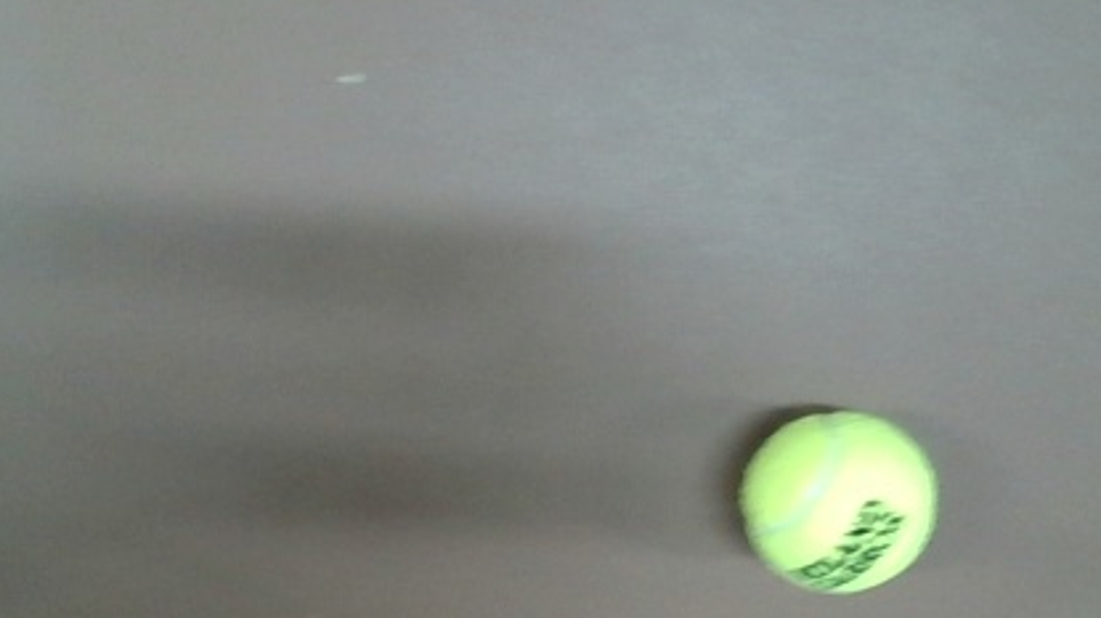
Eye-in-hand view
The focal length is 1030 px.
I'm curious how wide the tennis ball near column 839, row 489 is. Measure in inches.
2.7 inches
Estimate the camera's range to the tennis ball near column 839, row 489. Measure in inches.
14.1 inches
